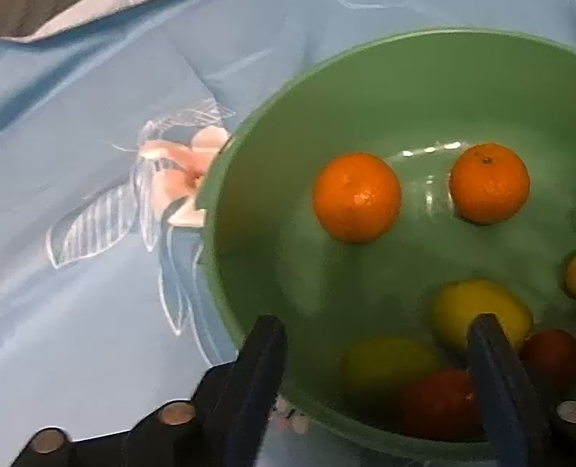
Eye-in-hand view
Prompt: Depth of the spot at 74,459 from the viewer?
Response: 7.4 centimetres

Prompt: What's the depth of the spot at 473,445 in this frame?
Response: 10.8 centimetres

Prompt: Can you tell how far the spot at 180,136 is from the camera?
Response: 30.4 centimetres

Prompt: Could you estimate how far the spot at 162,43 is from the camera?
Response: 43.2 centimetres

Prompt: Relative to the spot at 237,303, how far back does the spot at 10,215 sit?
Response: 17.3 centimetres

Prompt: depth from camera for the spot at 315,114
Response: 23.0 centimetres

